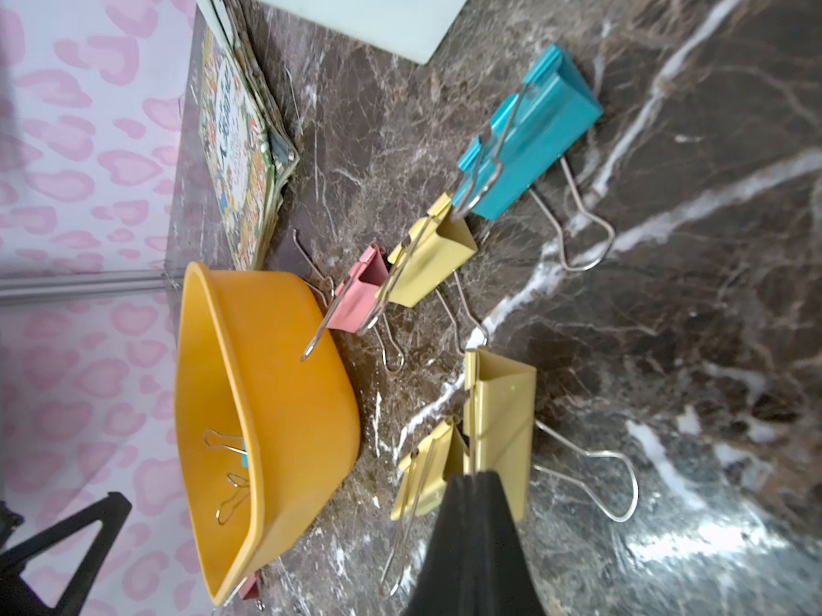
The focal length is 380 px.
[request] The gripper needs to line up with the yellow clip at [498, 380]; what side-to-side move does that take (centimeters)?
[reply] 1 to the right
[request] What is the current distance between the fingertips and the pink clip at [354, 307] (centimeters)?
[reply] 13
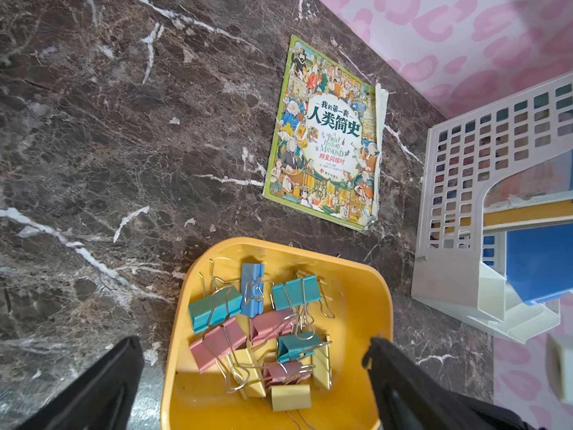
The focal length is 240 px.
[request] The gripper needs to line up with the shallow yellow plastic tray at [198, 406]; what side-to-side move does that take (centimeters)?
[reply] 5 to the left
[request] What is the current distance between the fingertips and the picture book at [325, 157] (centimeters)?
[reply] 29
